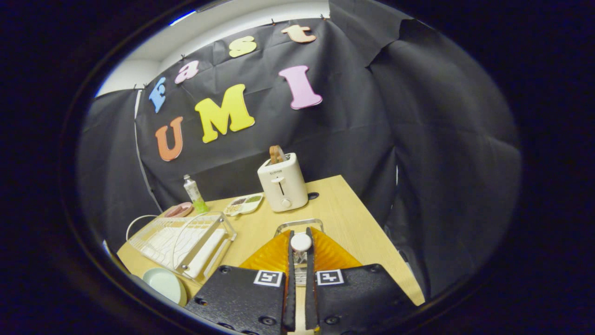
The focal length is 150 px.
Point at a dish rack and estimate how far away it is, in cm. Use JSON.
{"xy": [199, 243], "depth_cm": 21.9}
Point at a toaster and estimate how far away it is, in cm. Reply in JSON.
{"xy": [280, 176], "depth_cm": 40.6}
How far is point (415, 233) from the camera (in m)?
0.576
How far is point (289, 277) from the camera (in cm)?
6.8
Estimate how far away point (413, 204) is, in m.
0.613
